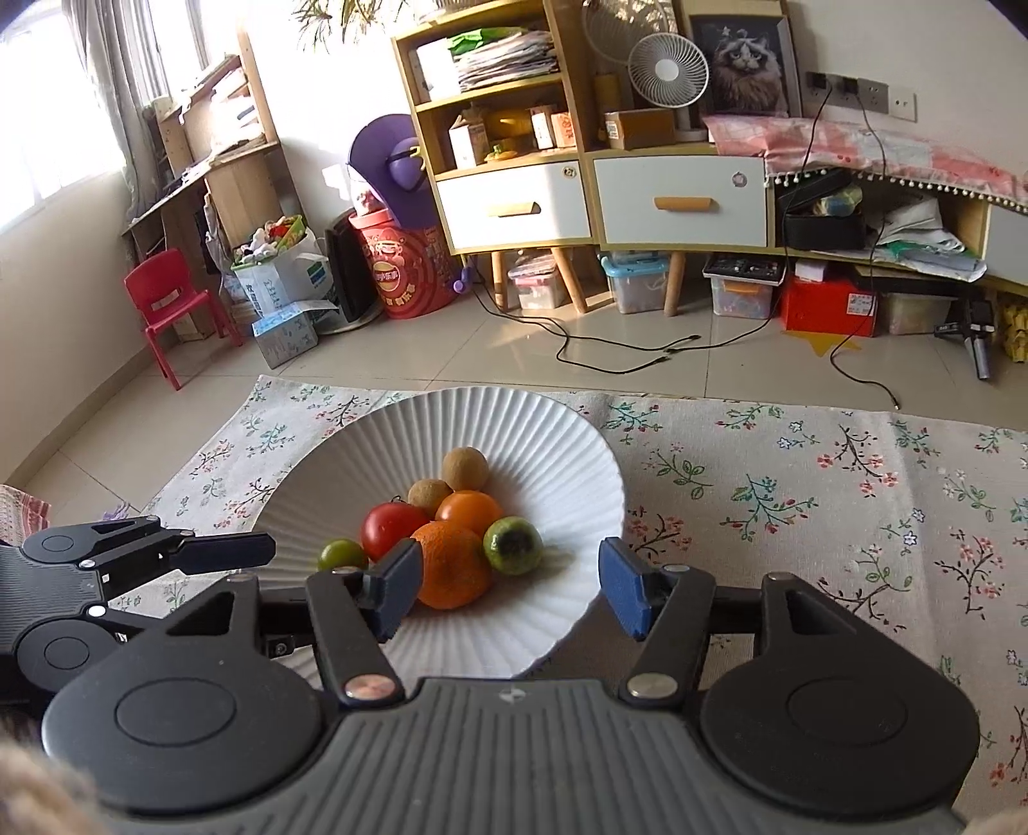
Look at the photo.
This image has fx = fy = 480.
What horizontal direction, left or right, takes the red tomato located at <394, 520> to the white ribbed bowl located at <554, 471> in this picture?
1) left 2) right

2) right

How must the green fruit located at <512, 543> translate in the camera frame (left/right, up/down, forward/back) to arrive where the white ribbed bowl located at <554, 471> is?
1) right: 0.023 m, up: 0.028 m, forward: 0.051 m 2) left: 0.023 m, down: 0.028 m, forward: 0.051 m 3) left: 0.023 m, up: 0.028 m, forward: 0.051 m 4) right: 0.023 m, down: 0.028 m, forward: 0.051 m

1) right: 0.023 m, up: 0.028 m, forward: 0.051 m

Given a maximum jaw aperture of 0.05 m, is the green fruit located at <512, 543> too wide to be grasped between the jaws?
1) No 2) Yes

1) No

